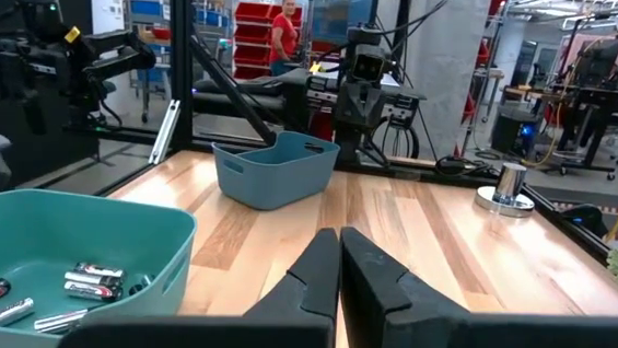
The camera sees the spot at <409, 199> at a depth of 0.7 metres.
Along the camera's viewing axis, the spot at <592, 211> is 0.6 metres out.
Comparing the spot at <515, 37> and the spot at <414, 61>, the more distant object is the spot at <515, 37>.
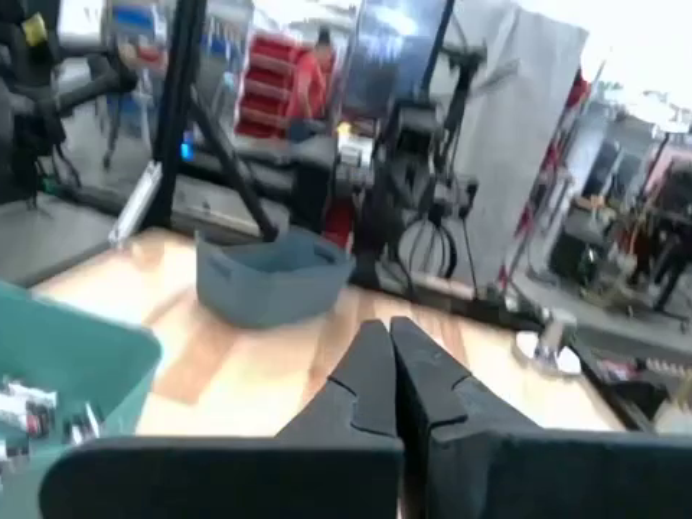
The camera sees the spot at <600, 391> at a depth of 0.7 metres.
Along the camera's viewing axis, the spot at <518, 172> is 2.4 metres out.
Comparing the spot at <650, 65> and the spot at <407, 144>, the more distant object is the spot at <650, 65>.
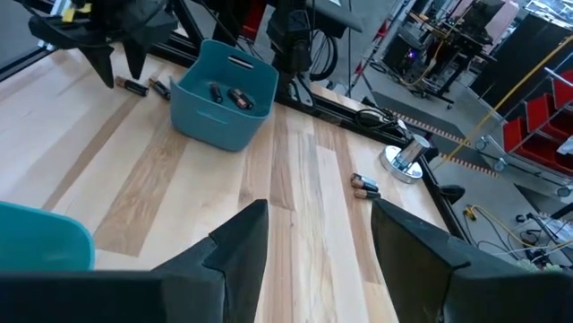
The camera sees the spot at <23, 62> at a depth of 0.4 metres.
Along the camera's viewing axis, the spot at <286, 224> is 0.4 metres out.
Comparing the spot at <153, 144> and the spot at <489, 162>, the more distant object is the spot at <489, 162>.
